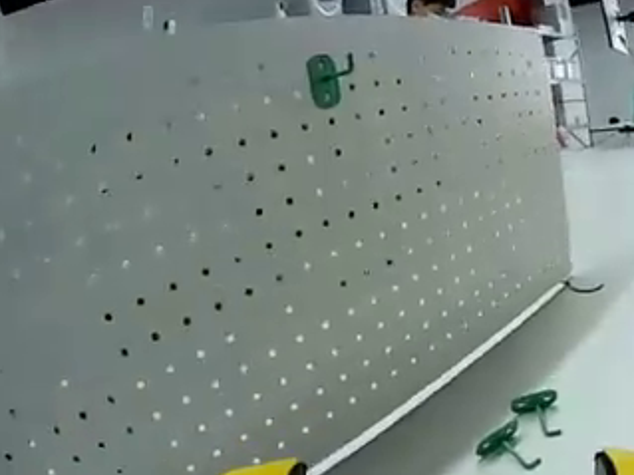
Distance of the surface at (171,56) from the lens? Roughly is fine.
26 centimetres
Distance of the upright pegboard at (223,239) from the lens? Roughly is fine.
30 centimetres
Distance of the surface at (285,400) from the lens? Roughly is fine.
32 centimetres
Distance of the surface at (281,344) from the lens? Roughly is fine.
32 centimetres
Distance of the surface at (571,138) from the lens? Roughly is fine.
355 centimetres
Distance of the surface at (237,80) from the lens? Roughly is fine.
29 centimetres
